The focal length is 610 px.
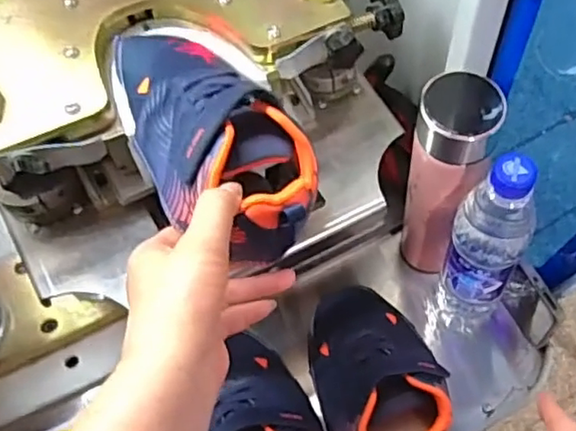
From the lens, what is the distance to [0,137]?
43.0 cm

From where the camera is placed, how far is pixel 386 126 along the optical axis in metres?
0.54

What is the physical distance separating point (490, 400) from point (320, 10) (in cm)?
37.3

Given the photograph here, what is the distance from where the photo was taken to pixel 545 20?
199.5 centimetres

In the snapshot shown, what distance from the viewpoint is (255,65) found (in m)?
0.47

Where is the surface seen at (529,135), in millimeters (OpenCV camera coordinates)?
(725, -240, 1749)

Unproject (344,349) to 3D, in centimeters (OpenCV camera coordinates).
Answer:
(5.4, 12.4, 54.6)

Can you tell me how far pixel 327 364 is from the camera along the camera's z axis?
55.4 centimetres

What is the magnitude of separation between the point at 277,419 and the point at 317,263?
187mm

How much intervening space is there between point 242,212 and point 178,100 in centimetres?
10.2

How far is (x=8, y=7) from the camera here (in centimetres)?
49.0

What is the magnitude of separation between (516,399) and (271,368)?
0.23m

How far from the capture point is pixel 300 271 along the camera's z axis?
0.62 meters

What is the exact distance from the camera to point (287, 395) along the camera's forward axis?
0.55 metres

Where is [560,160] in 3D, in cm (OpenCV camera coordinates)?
(80.0, -16.4, 168.9)

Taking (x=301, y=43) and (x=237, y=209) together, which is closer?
(x=237, y=209)

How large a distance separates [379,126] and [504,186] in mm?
160

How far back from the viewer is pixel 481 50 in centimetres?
45.6

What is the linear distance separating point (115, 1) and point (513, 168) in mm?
308
